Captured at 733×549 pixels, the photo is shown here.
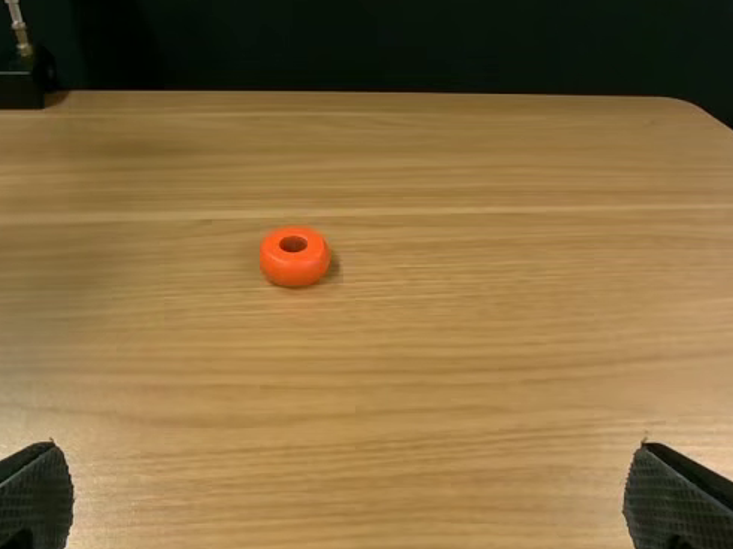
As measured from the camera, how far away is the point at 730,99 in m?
0.791

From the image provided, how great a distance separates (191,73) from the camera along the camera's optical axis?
2.267 feet

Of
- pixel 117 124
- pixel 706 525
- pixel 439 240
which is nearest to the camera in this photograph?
pixel 706 525

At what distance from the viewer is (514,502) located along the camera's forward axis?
0.251 meters

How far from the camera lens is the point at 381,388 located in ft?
0.965

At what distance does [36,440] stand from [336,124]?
1.233ft

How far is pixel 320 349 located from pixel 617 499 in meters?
0.156

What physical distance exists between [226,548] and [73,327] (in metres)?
0.156

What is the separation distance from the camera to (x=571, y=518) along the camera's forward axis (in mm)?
247

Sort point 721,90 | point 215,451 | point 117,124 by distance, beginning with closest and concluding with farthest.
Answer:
point 215,451
point 117,124
point 721,90

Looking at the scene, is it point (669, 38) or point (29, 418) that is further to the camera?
point (669, 38)

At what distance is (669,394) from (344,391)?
0.170 m

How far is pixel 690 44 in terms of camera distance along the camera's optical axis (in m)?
0.737

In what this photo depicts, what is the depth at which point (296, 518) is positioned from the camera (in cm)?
23.7

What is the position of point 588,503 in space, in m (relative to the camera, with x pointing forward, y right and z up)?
(0.254, 0.096, -0.099)

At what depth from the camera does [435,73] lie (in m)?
0.725

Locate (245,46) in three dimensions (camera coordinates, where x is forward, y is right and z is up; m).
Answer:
(0.680, -0.144, 0.272)

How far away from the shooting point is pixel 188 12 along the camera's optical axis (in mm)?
651

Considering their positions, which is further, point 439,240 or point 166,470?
point 439,240

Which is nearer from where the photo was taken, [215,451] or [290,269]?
[215,451]

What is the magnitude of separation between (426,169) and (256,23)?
33.0cm

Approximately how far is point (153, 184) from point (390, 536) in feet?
1.030

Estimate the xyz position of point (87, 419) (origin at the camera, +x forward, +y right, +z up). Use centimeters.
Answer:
(26.5, -13.0, -6.8)
